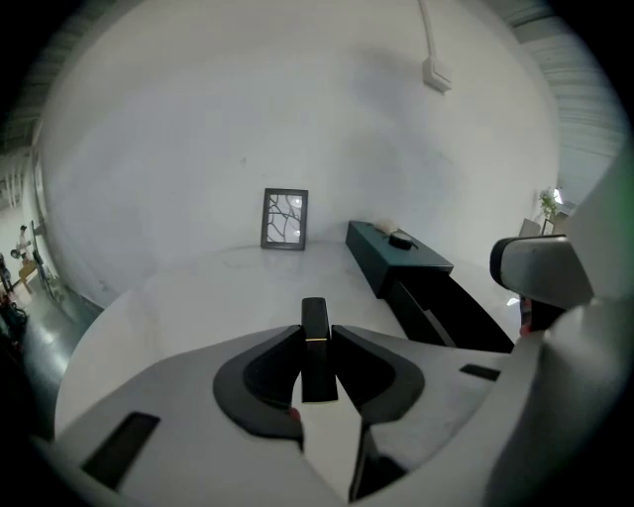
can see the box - yes
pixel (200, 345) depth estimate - 13.8 centimetres
